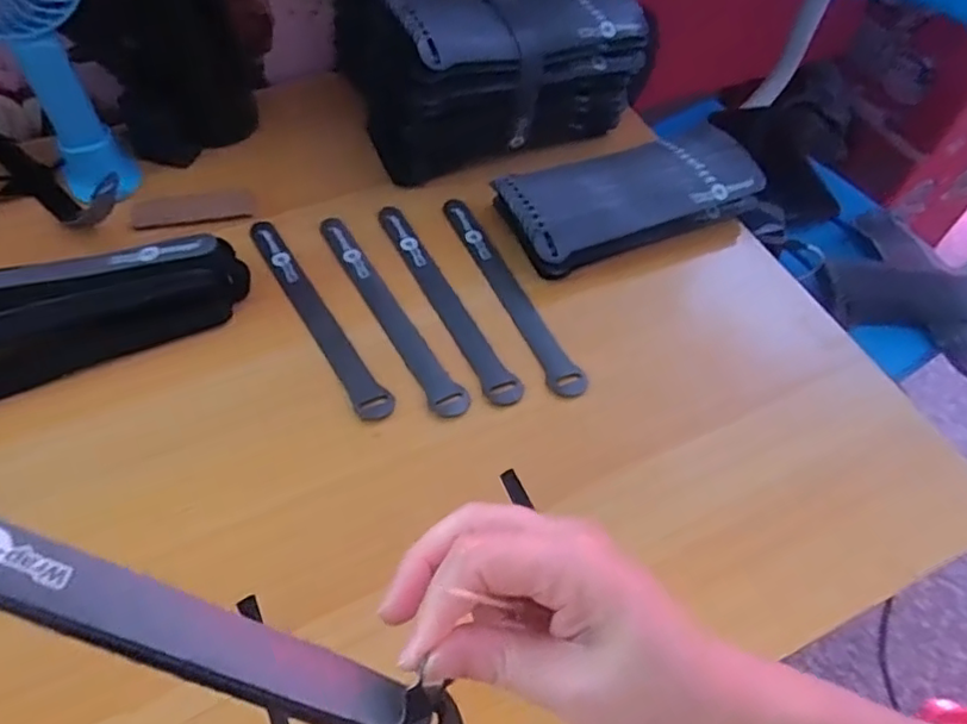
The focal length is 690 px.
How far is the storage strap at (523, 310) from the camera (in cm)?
51.0
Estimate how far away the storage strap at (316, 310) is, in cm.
49.0
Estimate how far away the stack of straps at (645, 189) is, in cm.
54.8
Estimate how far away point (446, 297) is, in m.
0.501
